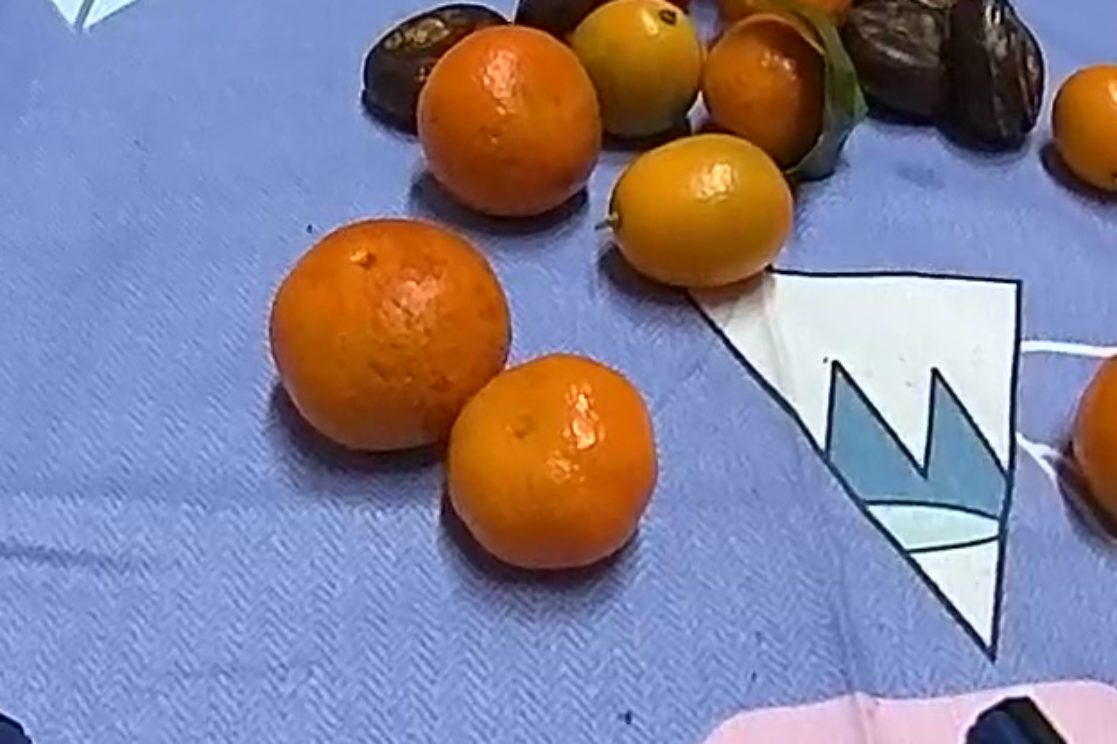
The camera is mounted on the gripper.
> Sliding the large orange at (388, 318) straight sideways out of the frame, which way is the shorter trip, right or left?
left
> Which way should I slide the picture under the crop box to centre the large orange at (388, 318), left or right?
right
